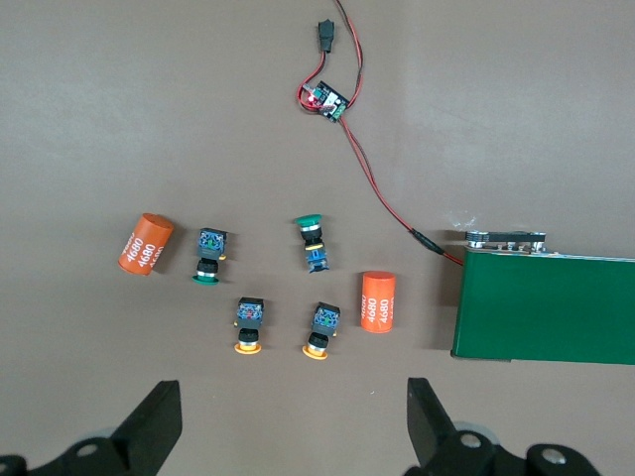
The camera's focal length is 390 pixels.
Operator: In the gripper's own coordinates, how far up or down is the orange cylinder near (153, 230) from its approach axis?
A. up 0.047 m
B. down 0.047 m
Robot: A
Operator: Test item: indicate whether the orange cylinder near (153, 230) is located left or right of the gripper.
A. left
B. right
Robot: A
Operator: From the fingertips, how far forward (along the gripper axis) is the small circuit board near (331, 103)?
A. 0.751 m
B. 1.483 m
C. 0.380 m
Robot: C
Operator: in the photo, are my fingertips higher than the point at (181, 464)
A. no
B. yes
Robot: B
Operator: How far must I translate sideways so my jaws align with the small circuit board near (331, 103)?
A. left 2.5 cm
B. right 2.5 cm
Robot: B
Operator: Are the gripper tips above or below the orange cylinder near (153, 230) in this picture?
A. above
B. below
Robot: B
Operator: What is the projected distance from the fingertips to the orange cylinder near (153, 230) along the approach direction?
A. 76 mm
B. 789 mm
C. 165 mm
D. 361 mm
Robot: D
